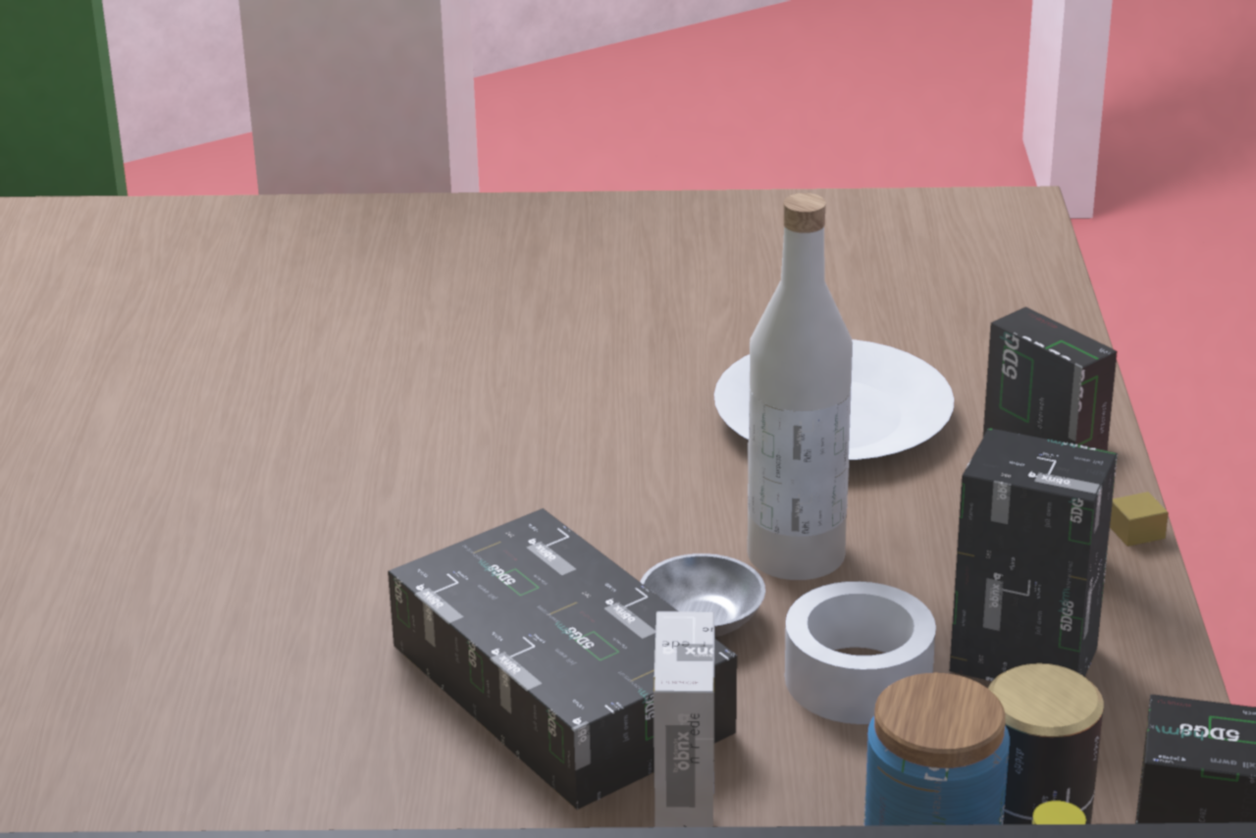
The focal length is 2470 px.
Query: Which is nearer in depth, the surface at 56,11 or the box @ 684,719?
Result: the box @ 684,719
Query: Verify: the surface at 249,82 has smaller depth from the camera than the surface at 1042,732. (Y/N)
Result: N
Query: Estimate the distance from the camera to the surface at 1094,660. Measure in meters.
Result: 1.8m
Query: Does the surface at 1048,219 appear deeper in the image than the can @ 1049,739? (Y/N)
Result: Y
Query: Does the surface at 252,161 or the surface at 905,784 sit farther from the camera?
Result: the surface at 252,161
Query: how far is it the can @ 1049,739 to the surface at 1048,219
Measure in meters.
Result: 1.0m
